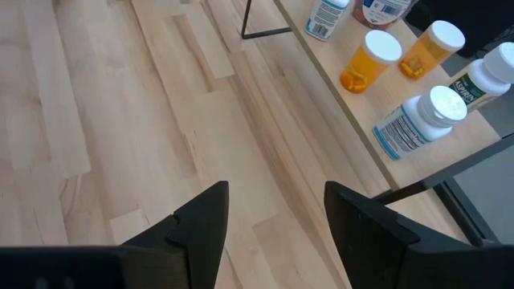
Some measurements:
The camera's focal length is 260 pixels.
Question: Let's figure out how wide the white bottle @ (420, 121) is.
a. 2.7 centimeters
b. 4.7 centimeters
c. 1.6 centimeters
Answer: b. 4.7 centimeters

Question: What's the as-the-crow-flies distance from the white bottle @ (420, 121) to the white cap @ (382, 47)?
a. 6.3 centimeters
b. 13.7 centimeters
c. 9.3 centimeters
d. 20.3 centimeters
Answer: c. 9.3 centimeters

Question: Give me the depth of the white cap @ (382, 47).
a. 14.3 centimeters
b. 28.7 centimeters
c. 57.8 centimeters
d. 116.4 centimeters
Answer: b. 28.7 centimeters

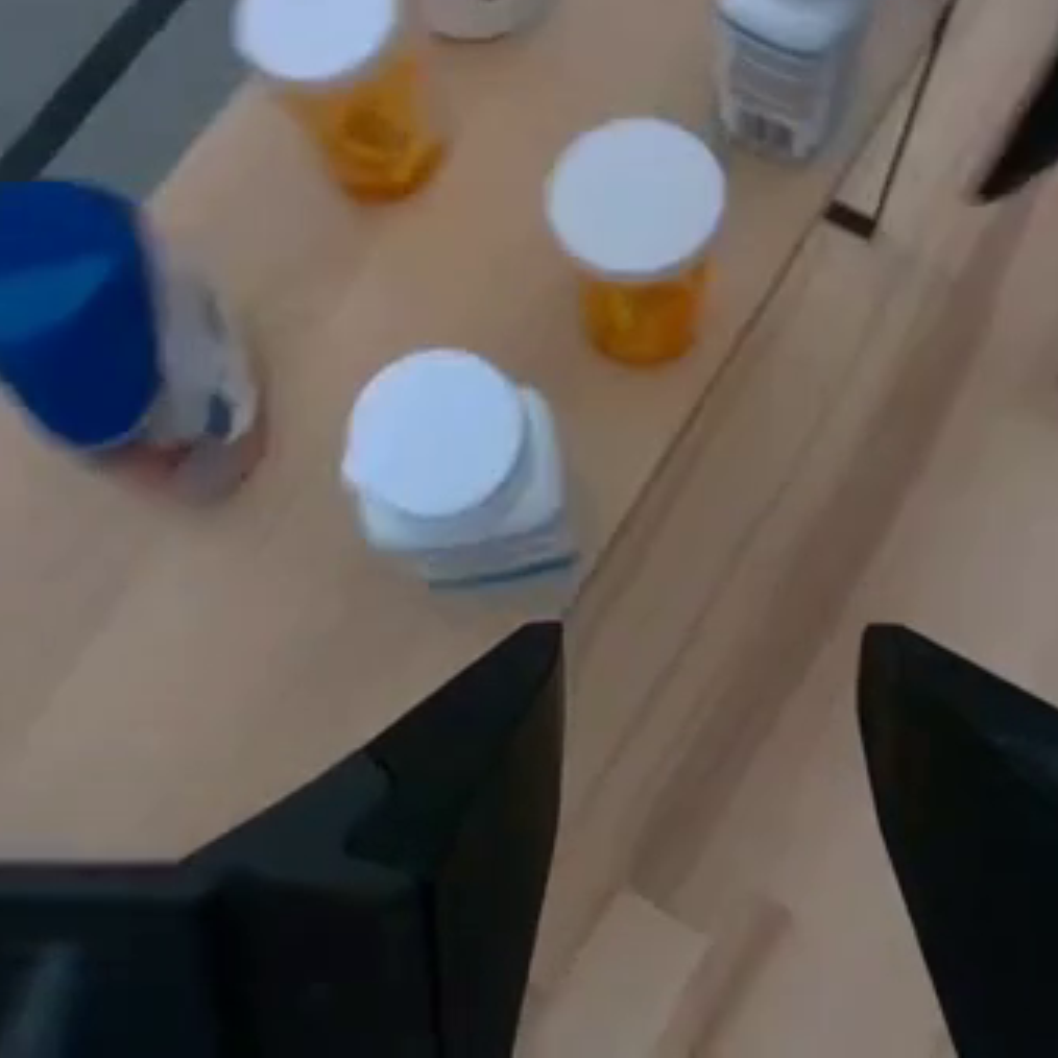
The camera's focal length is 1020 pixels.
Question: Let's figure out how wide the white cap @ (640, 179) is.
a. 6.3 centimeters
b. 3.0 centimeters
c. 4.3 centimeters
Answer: c. 4.3 centimeters

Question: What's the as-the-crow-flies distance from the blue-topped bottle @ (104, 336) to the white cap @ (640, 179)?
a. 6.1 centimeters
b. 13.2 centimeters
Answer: b. 13.2 centimeters

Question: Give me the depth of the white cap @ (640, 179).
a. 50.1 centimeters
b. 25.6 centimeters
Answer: b. 25.6 centimeters

